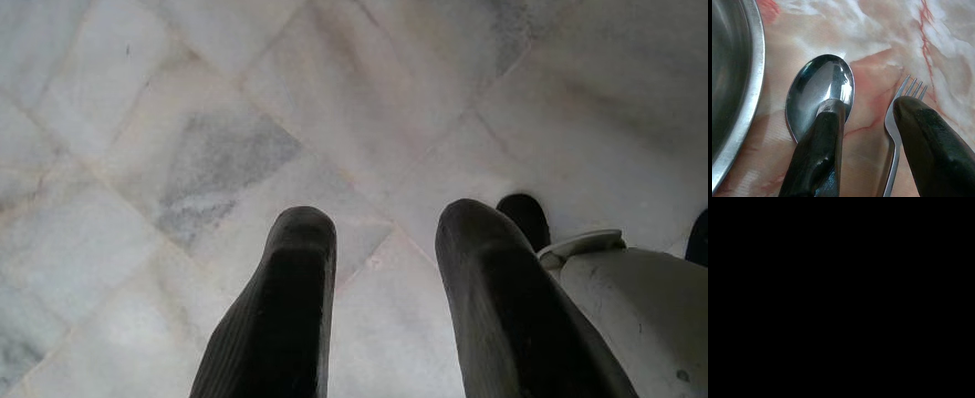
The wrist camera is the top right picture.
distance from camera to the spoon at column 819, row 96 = 118 millimetres
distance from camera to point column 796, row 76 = 113 millimetres
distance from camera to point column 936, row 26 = 212 millimetres
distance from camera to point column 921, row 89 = 159 millimetres
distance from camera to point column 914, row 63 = 169 millimetres
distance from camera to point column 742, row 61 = 84 millimetres
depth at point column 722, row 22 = 87 millimetres
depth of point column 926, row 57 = 180 millimetres
